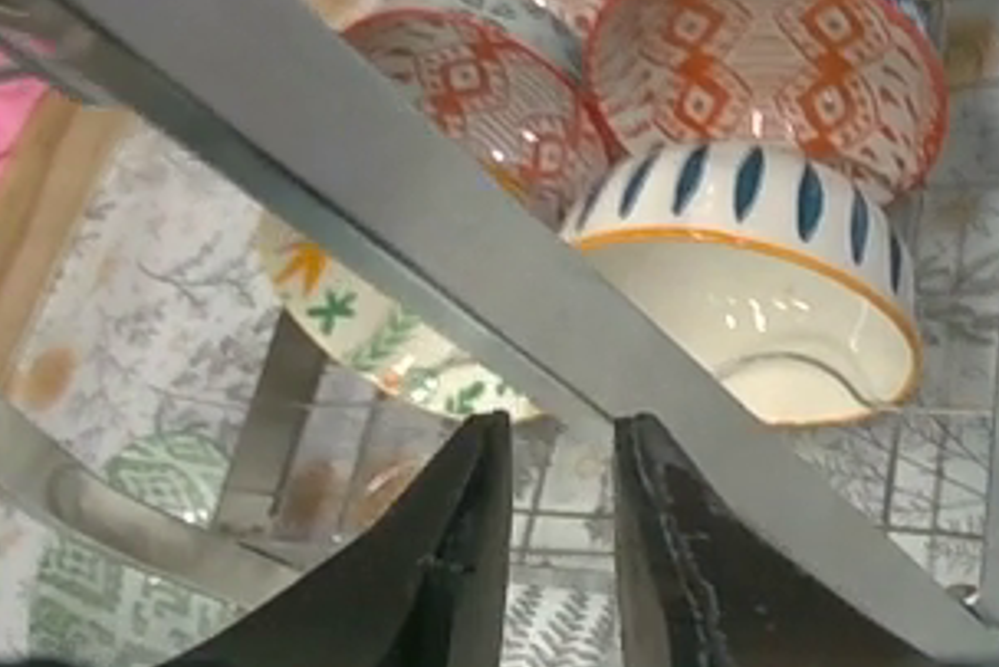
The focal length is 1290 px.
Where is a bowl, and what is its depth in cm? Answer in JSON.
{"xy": [764, 261], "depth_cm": 33.5}
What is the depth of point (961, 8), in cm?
50.4
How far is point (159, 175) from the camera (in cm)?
73.6
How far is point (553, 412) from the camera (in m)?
0.20
